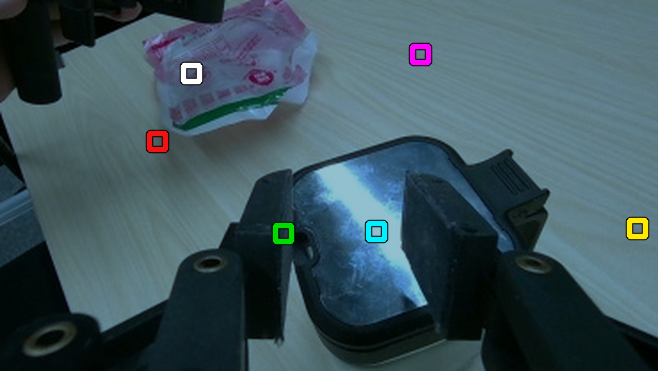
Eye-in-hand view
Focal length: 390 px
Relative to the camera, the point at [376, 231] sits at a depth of 14.0 centimeters.
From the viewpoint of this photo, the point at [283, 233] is 7.7 centimeters away.
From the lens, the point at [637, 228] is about 21.9 centimeters away.
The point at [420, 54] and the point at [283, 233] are 31.7 centimeters apart.
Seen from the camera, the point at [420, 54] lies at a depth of 35.2 centimeters.
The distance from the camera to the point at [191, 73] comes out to 31.8 centimeters.
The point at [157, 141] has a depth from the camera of 31.5 centimeters.
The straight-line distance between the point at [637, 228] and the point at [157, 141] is 33.3 centimeters.
